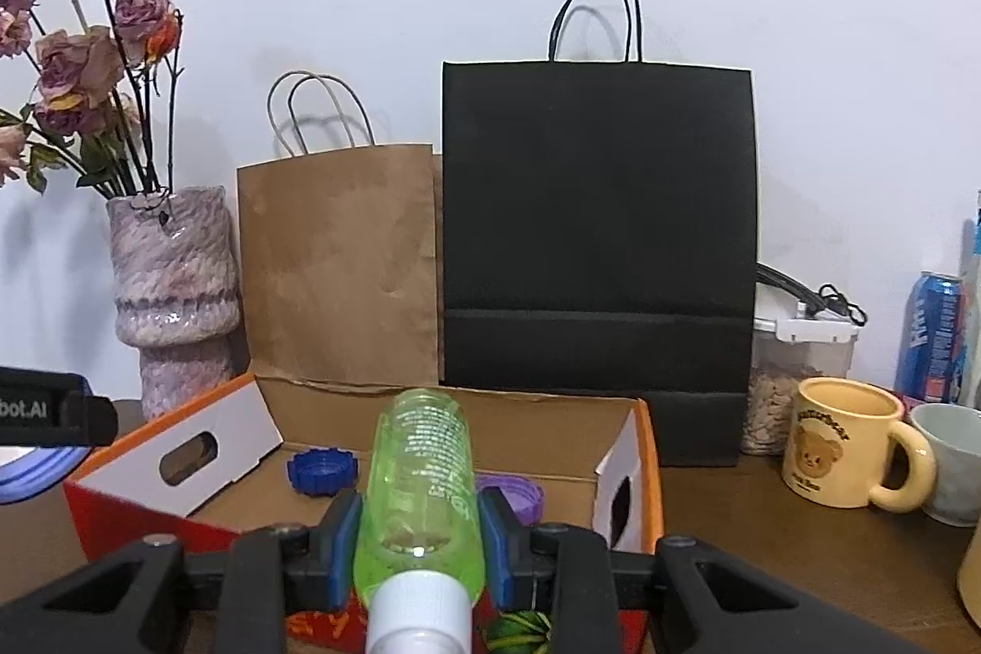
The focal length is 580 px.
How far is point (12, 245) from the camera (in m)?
0.693
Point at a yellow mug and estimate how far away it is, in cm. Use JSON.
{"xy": [847, 426], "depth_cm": 34.0}
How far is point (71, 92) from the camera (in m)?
0.386
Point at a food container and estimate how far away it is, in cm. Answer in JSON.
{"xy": [794, 347], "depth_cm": 41.6}
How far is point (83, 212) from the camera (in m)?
0.651
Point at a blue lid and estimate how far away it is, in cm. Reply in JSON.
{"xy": [315, 471], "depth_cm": 43.0}
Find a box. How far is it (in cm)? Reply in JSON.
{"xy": [590, 450], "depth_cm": 43.1}
